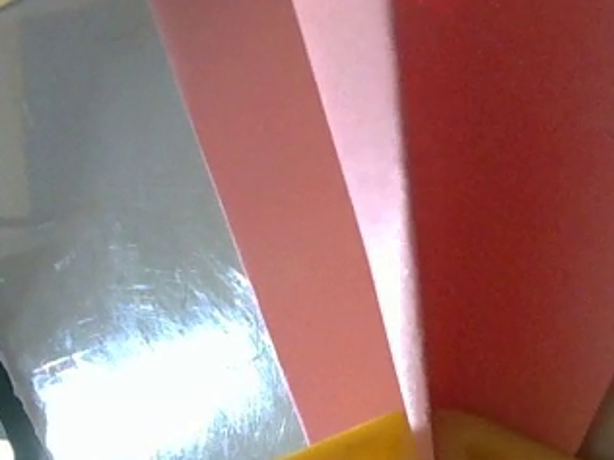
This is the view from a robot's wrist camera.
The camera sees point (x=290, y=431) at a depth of 13 cm.
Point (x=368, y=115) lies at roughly 8 cm from the camera.
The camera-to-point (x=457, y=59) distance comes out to 7 cm.
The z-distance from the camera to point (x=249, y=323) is 14 cm.
